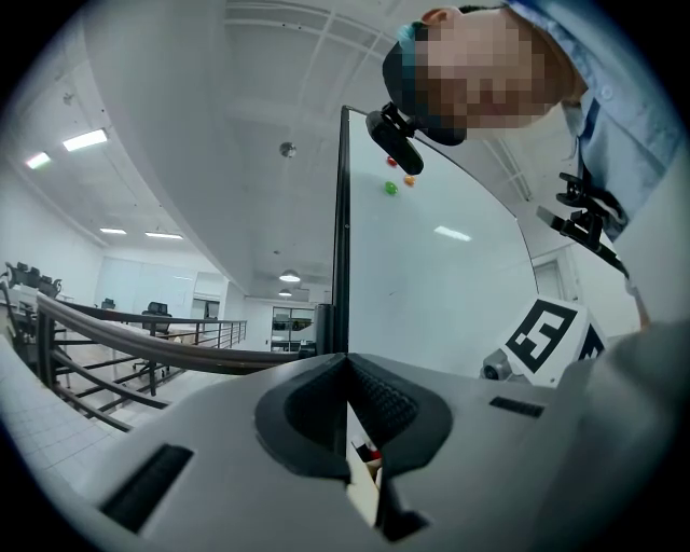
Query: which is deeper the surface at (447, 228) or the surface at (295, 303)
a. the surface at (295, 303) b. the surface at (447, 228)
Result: a
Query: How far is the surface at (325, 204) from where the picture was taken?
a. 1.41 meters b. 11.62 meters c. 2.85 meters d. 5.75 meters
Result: c
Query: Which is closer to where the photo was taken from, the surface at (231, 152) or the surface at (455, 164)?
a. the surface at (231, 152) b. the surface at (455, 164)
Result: b
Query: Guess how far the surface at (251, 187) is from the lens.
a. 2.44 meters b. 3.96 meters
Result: a
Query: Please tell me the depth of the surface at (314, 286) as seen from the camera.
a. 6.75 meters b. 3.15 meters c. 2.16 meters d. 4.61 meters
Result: d
